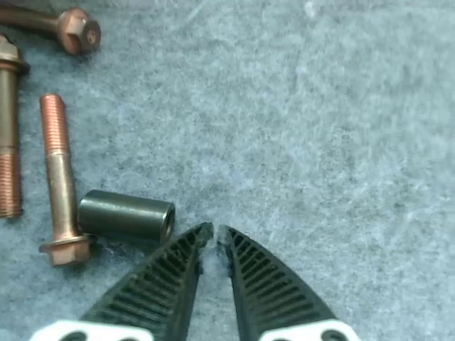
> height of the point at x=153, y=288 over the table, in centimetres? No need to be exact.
5
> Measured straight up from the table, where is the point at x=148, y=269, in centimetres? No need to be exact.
4
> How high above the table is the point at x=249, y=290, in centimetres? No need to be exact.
4
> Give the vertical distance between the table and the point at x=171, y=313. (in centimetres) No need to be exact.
5
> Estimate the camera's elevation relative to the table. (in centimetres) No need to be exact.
14
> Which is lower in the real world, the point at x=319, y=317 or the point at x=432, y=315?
point at x=432, y=315
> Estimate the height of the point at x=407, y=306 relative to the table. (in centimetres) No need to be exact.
0
